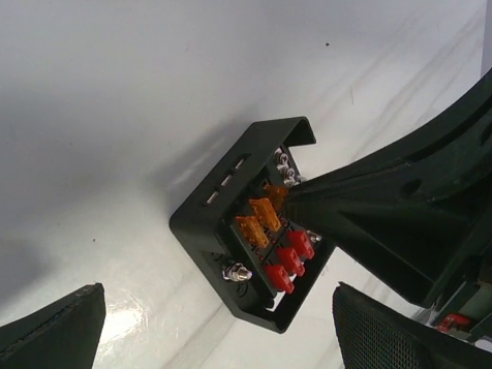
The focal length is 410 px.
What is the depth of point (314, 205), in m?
0.18
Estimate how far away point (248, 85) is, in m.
0.22
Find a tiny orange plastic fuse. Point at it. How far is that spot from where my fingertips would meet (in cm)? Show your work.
Where the fingertips would meet: pixel (201, 289), depth ≈ 15.0 cm
Tiny orange plastic fuse: pixel (251, 228), depth ≈ 18.7 cm
Ahead = object depth - fingertip depth = 18.7 - 15.0 = 3.7 cm
Right of the fingertips ≈ 2.2 cm
Down from the fingertips ≈ -2.3 cm
Straight-line distance = √(ahead² + right² + down²) = √(3.7² + 2.2² + (-2.3)²) = 4.9 cm
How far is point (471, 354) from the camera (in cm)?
8.4
